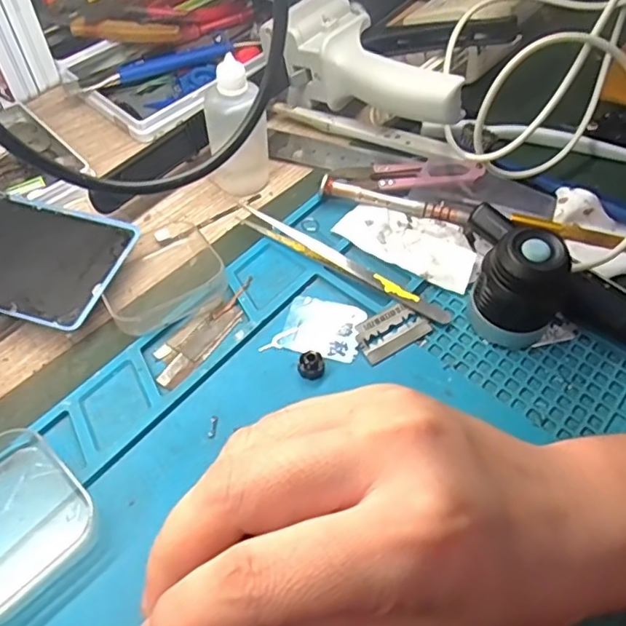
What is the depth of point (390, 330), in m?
0.298
